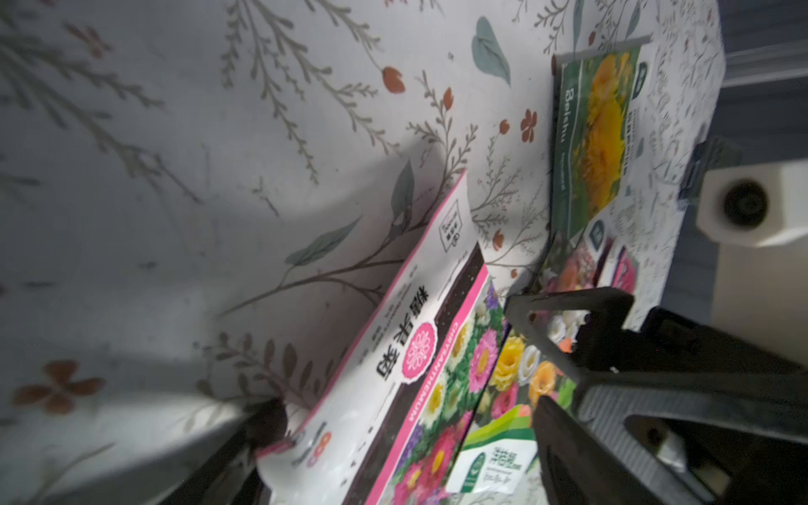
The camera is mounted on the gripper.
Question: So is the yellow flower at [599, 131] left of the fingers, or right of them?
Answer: Hmm, right.

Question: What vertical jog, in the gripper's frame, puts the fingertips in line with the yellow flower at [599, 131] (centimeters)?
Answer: Move the gripper 6.8 centimeters up.

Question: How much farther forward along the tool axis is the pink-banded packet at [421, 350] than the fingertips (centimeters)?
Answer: Estimated 2.4 centimeters.

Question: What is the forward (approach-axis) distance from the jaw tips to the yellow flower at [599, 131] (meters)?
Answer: Around 0.163 meters forward.

